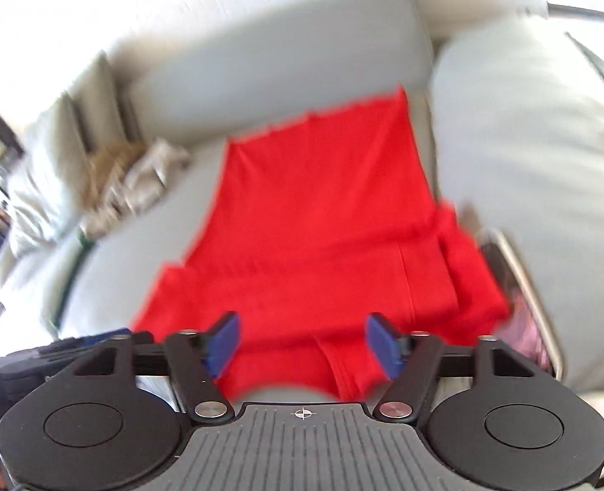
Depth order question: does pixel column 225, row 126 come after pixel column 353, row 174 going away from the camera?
Yes

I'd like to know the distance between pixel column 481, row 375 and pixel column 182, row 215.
59.1 centimetres

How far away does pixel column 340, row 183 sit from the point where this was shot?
44.5 centimetres

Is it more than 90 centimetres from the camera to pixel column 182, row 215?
No

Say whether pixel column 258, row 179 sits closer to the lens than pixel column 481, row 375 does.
No

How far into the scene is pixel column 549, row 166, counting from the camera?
24.2 centimetres

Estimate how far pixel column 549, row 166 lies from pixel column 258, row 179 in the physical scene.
44.8 centimetres

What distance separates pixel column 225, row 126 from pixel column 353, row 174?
45.5 centimetres

